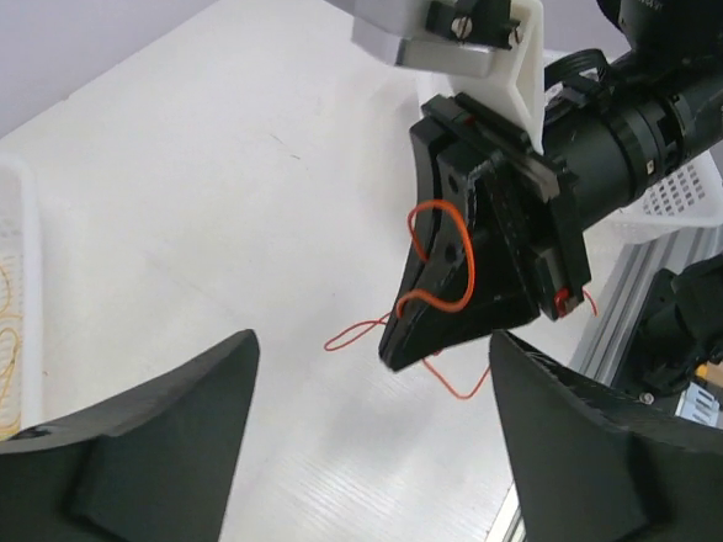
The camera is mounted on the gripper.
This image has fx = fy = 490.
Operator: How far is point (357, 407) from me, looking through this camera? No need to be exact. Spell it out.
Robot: forty-eight centimetres
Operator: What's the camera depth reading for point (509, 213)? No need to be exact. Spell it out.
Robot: nineteen centimetres
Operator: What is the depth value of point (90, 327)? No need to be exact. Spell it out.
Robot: forty-nine centimetres
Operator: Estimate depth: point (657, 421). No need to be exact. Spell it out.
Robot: eight centimetres
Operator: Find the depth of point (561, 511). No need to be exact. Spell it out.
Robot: nine centimetres
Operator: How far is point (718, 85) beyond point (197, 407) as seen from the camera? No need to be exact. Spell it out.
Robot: eight centimetres
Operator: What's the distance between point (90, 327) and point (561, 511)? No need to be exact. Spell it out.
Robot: fifty centimetres
